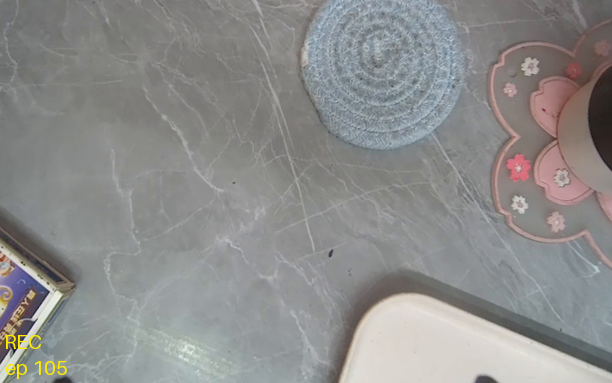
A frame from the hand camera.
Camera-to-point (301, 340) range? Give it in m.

Estimated at 0.242 m.

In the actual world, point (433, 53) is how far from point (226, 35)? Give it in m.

My estimate is 0.136 m.

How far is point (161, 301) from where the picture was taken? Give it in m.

Point (161, 301) sits about 0.239 m away.

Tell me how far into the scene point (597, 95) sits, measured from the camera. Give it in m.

I'd estimate 0.230 m.

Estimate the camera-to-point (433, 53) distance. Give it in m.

Estimated at 0.264 m.

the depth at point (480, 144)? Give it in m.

0.264 m, roughly.

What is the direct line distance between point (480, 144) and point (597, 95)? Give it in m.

About 0.062 m, straight-line.

